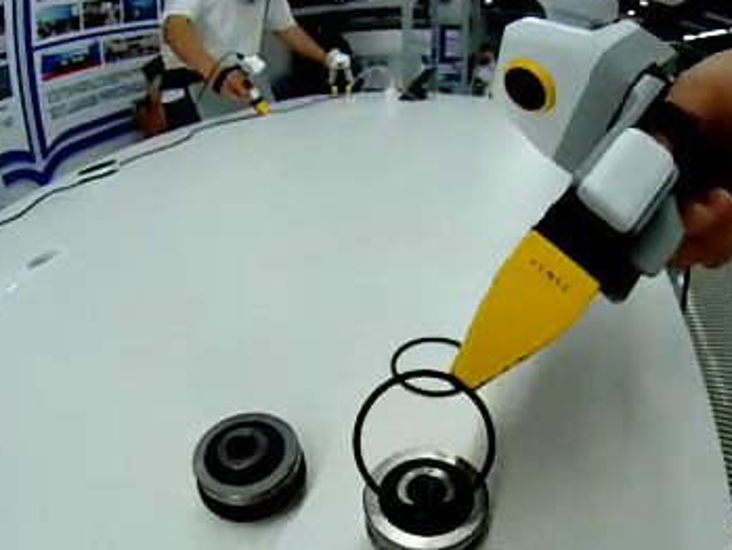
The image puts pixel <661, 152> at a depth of 113 millimeters.
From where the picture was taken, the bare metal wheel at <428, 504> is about 125 millimeters away.
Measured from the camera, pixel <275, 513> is 140 millimeters away.
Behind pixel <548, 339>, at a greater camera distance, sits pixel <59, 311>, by 182 millimeters.
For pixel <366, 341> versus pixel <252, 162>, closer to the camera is pixel <366, 341>.
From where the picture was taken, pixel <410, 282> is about 293 millimeters away.
